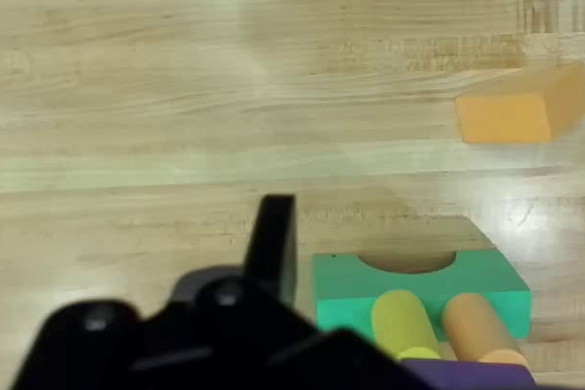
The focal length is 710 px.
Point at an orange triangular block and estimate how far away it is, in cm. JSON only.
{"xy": [518, 109], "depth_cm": 52.3}
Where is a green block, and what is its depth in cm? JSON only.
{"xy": [349, 283], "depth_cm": 52.4}
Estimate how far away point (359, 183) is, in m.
0.563
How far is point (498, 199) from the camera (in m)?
0.580
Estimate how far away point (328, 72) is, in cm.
53.8
